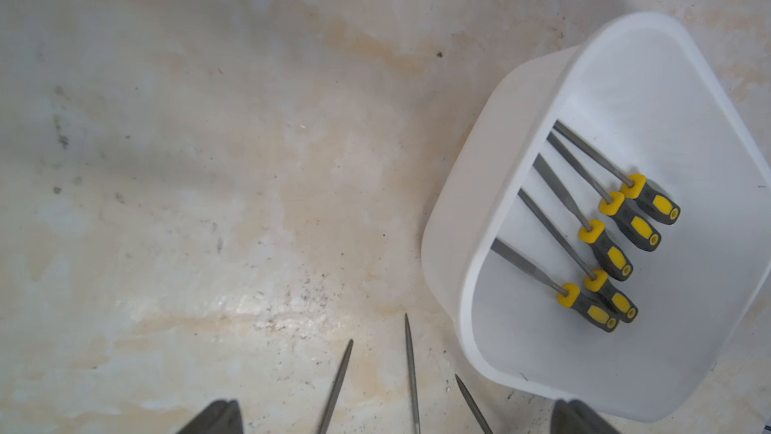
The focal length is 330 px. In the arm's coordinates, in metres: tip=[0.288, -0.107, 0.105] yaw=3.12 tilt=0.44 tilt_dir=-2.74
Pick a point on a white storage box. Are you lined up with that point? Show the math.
White storage box: at (632, 88)
Spot straight below the gripper: (314, 268)
Gap right in the image ~ 0.167 m
Gap up in the image ~ 0.085 m
Image right, in the arm's axes = (cos(yaw), sin(yaw)) = (cos(3.12), sin(3.12)) = (-1.000, 0.022)
Image up, in the arm's axes = (-sin(yaw), cos(yaw)) = (-0.022, -1.000)
Move = gap right * image right + gap up * image up = 0.167 * (-1.000, 0.022) + 0.085 * (-0.022, -1.000) = (-0.169, -0.081) m
Target = tip + move = (0.288, -0.107) + (-0.169, -0.081) = (0.119, -0.188) m
Length of the move = sqrt((-0.169)**2 + (-0.081)**2) = 0.187 m
Lined up (within 0.02 m)? 0.187 >= 0.02, so no
